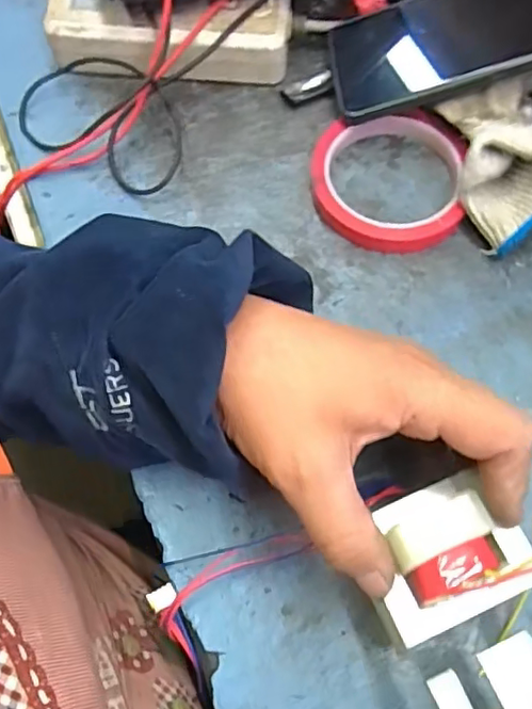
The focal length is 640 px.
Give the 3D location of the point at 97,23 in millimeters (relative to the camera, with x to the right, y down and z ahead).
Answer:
(-102, -201, 434)

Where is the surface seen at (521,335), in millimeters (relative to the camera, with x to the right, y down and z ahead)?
(146, -10, 358)

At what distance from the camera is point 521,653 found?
22.9 centimetres

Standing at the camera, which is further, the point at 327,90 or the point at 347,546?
the point at 327,90

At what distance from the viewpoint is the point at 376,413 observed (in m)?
0.240

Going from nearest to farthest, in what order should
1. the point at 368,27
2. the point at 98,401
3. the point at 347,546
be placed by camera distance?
the point at 347,546 → the point at 98,401 → the point at 368,27

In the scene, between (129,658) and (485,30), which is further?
(485,30)

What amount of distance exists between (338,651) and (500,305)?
21.3cm

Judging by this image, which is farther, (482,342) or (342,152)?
(342,152)

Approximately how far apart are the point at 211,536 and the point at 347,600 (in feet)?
0.245

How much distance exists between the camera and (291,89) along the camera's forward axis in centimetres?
43.9

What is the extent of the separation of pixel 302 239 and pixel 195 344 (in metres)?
0.169

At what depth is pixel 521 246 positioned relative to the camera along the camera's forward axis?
384 millimetres

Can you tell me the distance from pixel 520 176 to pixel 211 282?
0.223 metres

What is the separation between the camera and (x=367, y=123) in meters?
0.421

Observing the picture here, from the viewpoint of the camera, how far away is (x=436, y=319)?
363 millimetres

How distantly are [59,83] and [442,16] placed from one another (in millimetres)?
254

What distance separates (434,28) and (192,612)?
401 mm

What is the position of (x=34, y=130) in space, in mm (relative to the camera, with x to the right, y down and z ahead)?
(-147, -141, 444)

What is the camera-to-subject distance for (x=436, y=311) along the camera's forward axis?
36.5cm

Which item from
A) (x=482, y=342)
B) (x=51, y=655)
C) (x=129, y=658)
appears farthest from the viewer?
(x=482, y=342)

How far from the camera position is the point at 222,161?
1.392 ft

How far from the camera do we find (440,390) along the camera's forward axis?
23.8cm
